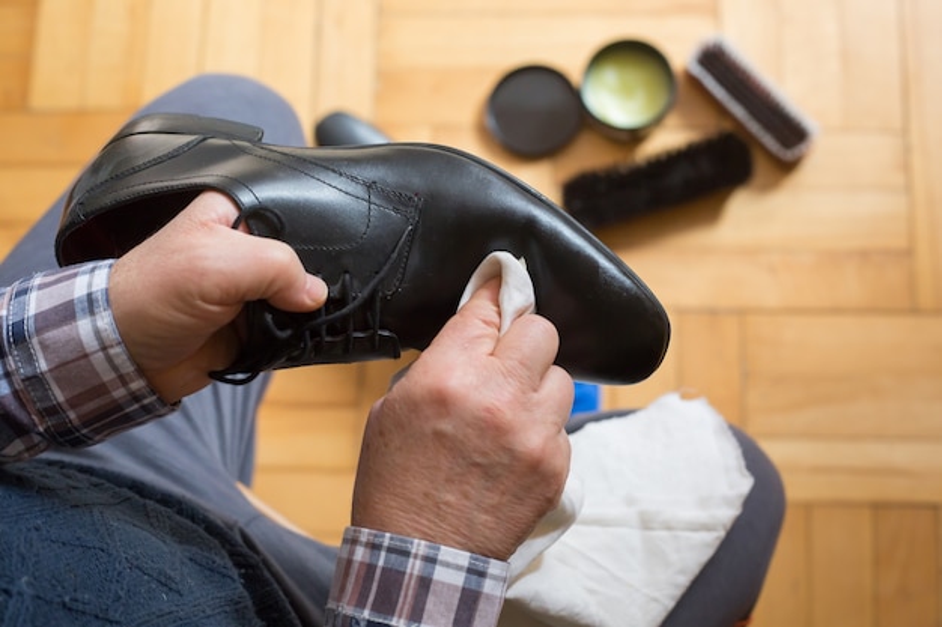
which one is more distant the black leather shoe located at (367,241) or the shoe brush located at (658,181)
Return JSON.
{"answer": "shoe brush"}

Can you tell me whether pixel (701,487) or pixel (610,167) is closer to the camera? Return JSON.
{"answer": "pixel (701,487)"}

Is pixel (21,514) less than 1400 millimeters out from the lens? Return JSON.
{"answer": true}

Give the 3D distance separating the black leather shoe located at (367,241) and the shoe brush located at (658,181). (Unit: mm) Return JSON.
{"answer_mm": 389}

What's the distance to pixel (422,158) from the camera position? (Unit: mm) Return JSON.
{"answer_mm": 678}

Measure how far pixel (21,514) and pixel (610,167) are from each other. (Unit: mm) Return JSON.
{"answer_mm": 554}

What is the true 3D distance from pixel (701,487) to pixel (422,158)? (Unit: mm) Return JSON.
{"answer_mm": 232}

